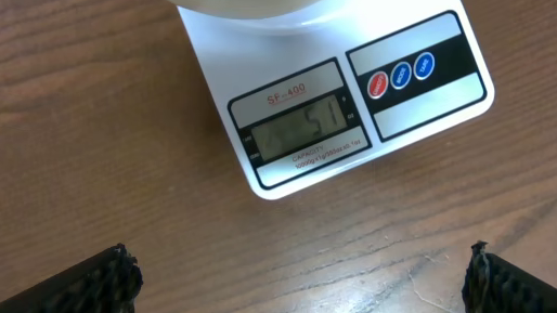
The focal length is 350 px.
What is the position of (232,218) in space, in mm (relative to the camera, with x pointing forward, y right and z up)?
(218, -28, -37)

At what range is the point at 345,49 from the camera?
195 mm

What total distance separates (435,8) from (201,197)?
17.7 centimetres

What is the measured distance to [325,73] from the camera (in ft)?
0.643

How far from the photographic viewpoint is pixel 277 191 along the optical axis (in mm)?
201

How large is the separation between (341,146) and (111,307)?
13.8 centimetres

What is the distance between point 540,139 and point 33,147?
1.036 ft

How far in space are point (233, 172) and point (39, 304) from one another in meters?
0.153

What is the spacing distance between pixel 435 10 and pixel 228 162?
0.150m

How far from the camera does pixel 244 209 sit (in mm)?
217

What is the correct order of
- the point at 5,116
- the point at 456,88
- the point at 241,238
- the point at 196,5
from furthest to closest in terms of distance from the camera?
1. the point at 5,116
2. the point at 241,238
3. the point at 456,88
4. the point at 196,5

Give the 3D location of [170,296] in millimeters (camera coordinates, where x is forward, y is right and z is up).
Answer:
(219, -65, -84)

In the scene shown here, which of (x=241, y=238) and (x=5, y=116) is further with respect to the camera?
(x=5, y=116)

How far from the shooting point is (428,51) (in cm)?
19.1

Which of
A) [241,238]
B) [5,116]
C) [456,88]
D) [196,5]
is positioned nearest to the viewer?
[196,5]

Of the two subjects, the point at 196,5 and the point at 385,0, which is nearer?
the point at 196,5

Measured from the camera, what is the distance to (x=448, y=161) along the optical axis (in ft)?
0.674

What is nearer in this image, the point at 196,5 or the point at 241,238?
the point at 196,5

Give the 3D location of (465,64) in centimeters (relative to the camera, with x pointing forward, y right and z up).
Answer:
(19.0, 10.6, 5.2)

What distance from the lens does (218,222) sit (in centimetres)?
21.8

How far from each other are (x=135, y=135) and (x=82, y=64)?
0.060 metres

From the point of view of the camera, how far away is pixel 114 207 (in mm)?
226

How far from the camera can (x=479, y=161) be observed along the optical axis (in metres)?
0.203
